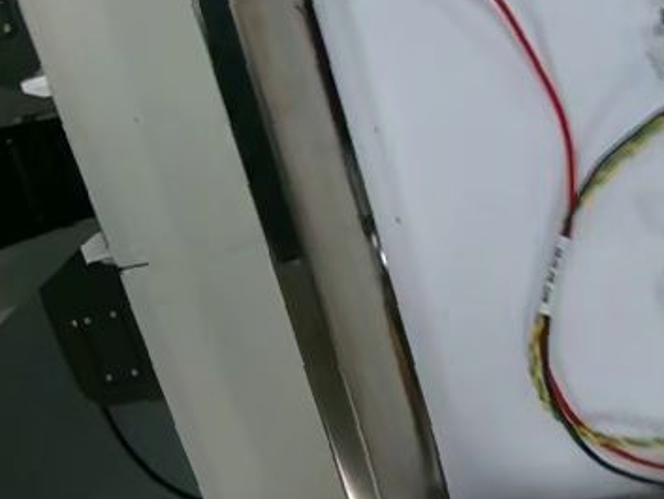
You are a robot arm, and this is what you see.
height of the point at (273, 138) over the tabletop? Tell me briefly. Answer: It's 3.0 cm up.
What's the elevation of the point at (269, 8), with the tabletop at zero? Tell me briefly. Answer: It's 1.9 cm up.
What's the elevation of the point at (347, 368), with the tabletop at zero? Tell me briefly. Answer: Its height is 3.1 cm.
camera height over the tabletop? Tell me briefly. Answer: It's 21.4 cm up.
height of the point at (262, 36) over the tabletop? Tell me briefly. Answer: Its height is 2.4 cm.
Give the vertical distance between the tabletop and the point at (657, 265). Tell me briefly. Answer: It's 0.0 cm up.
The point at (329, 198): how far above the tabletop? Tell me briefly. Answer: It's 1.8 cm up.
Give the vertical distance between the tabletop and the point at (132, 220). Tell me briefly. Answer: It's 0.0 cm up.
